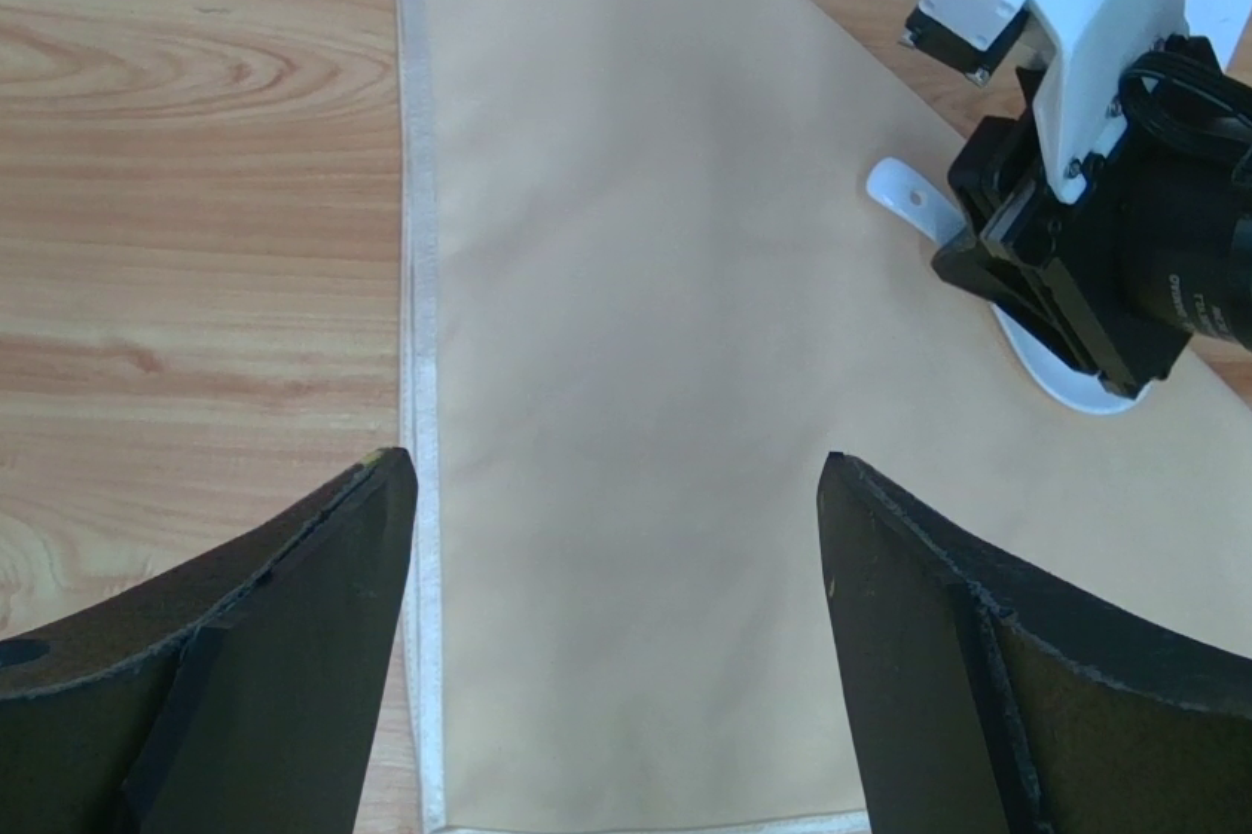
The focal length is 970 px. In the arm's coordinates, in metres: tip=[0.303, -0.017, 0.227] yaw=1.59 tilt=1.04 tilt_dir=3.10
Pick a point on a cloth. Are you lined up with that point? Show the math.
Cloth: pixel (689, 326)
Going straight down, the gripper lands at: (560, 498)
Gap right in the image ~ 0.048 m
Gap up in the image ~ 0.066 m
Image right, in the arm's axes = (cos(yaw), sin(yaw)) = (cos(1.59), sin(1.59)) = (-0.019, 1.000)
Image up, in the arm's axes = (-sin(yaw), cos(yaw)) = (-1.000, -0.019)
Move = gap right * image right + gap up * image up = 0.048 * (-0.019, 1.000) + 0.066 * (-1.000, -0.019) = (-0.067, 0.047) m
New position = tip + move = (0.303, -0.017) + (-0.067, 0.047) = (0.236, 0.030) m
Distance to move = sqrt((-0.067)**2 + 0.047**2) = 0.082 m
Lined up (within 0.02 m)? 0.082 >= 0.02, so no
